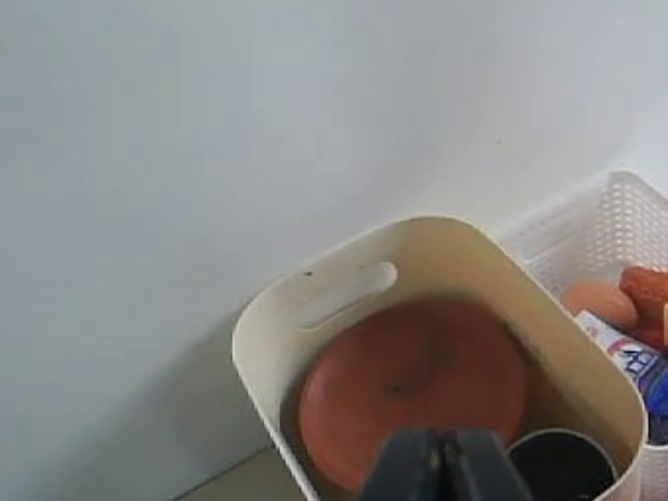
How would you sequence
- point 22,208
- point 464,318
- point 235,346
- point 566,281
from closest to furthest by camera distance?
point 22,208
point 235,346
point 464,318
point 566,281

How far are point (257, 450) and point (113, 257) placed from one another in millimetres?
219

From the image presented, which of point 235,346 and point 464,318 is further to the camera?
point 464,318

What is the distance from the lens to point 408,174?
2.074ft

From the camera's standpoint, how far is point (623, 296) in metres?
0.699

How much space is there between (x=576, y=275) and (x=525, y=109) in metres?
0.174

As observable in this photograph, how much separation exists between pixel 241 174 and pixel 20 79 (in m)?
0.136

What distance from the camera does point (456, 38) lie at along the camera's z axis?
0.581 meters

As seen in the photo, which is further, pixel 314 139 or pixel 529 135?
pixel 529 135

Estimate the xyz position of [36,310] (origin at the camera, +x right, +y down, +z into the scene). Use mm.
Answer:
(-166, 34, 570)

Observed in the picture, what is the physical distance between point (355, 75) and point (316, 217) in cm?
10.0

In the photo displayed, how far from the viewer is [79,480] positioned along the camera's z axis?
2.173ft

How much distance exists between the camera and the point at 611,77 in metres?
0.659

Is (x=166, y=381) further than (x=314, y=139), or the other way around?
(x=166, y=381)

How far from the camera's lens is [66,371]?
605 mm

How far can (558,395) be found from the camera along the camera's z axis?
0.607 m

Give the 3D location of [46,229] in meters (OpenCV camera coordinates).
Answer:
(-0.153, -0.011, 0.542)

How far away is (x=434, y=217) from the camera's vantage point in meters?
0.646

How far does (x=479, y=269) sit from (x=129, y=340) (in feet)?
0.750

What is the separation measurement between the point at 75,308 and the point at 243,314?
99mm

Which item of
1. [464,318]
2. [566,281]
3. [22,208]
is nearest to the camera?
[22,208]

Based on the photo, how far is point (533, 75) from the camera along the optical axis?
626 mm

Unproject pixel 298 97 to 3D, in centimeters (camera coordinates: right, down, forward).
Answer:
(-2.0, -8.7, 55.9)
